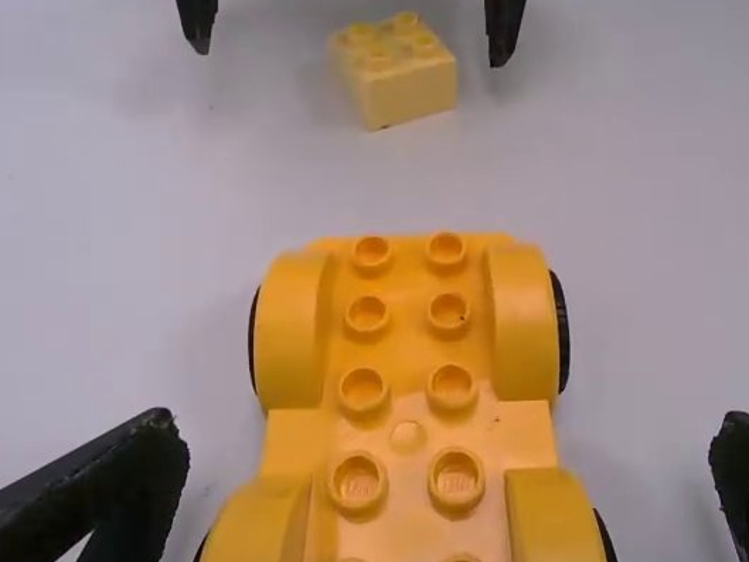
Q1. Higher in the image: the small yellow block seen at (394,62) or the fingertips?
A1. the small yellow block seen at (394,62)

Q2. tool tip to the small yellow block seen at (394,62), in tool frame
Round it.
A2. left 2 cm; up 5 cm; forward 12 cm

